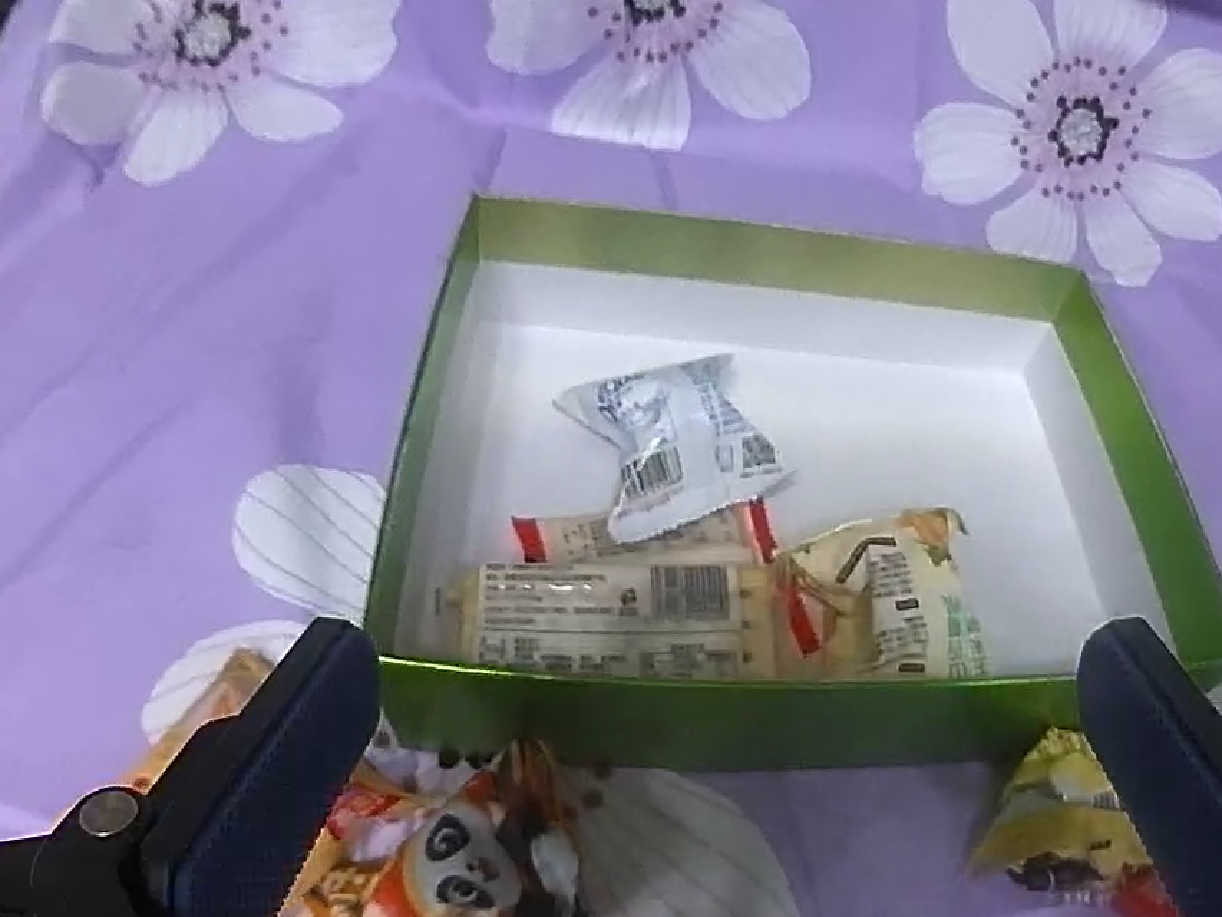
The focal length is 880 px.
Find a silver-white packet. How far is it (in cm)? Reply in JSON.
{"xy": [677, 448], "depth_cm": 30.6}
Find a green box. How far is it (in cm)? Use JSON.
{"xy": [785, 722], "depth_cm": 23.4}
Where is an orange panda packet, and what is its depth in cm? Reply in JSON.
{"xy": [436, 901], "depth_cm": 16.9}
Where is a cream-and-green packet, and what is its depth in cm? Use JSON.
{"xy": [908, 599], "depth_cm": 27.7}
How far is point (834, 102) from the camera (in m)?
0.543
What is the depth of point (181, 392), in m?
0.312
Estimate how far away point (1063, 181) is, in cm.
55.2
